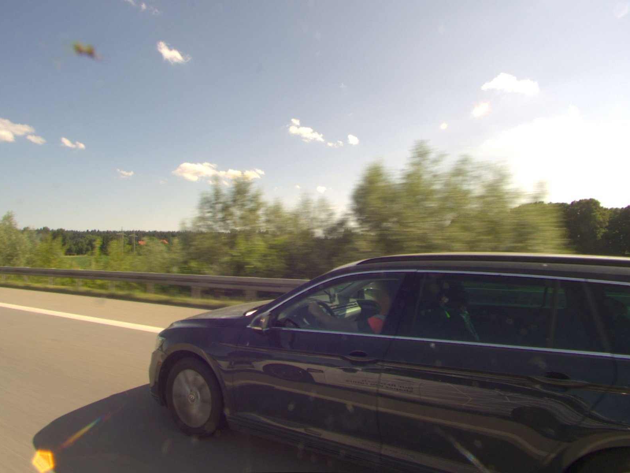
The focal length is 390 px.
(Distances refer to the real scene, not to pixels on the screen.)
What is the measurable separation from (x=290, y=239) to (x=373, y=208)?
5081mm

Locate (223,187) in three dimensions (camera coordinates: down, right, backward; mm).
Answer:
(-2112, -4070, -17067)

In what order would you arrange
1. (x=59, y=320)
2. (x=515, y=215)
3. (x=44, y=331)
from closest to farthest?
(x=44, y=331) → (x=59, y=320) → (x=515, y=215)

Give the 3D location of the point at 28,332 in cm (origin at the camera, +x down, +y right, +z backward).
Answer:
(165, -515, -664)

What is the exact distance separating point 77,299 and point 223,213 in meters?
7.63

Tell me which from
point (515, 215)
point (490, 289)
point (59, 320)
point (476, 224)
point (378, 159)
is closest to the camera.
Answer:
point (490, 289)

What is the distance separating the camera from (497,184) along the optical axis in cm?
1371

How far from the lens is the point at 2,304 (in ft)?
32.5

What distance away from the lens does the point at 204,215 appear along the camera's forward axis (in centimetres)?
1813

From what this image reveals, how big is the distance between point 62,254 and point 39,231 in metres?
12.3

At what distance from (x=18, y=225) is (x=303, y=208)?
92.3 feet

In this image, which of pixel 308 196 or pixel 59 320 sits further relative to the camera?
pixel 308 196

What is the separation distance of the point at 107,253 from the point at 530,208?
21.6 metres

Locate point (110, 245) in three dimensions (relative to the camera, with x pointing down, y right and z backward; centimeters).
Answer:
(51, -1234, -2270)

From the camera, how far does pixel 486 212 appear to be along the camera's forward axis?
11.5 m

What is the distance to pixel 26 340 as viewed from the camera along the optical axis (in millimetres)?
6012

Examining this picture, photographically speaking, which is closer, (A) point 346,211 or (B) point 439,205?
(B) point 439,205

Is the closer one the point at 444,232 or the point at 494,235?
the point at 444,232

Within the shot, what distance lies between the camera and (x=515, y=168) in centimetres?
1367

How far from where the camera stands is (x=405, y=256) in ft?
37.0

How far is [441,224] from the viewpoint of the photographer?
1224 centimetres

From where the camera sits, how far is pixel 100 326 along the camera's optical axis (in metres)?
7.14

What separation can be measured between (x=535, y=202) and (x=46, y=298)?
50.1 ft
